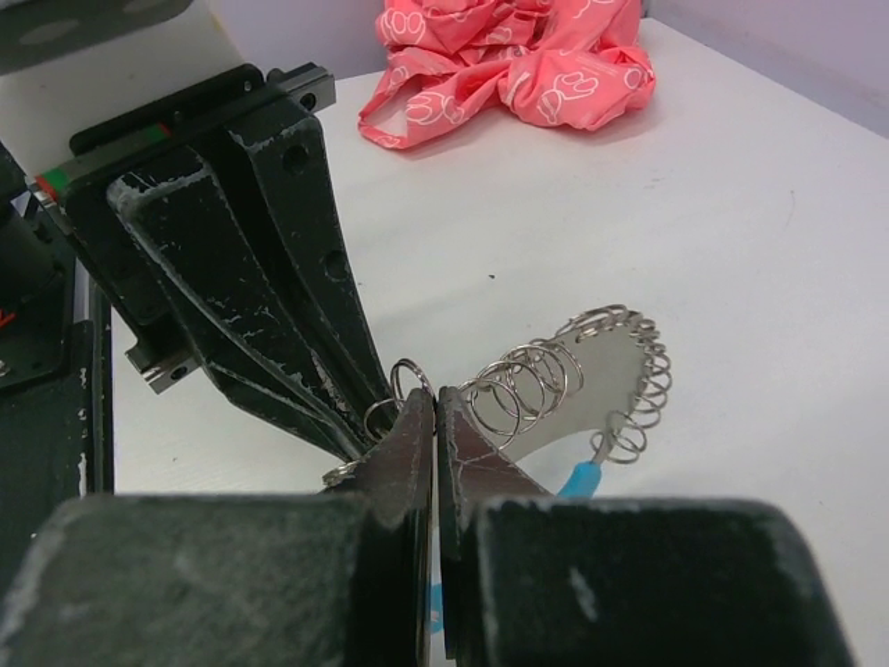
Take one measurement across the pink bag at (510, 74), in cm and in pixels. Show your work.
Actual span ≈ 27.2 cm
Edges: (385, 74), (653, 74)
Apparent span = 653 - 385 = 268 px
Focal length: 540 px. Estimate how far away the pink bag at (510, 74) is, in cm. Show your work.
Depth = focal length × actual span / apparent span = 540 × 27.2 / 268 = 54.8 cm
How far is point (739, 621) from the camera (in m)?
0.030
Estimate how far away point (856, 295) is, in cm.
37.8
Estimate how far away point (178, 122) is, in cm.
13.1
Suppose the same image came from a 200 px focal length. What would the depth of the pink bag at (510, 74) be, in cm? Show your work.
Depth = focal length × actual span / apparent span = 200 × 27.2 / 268 = 20.3 cm
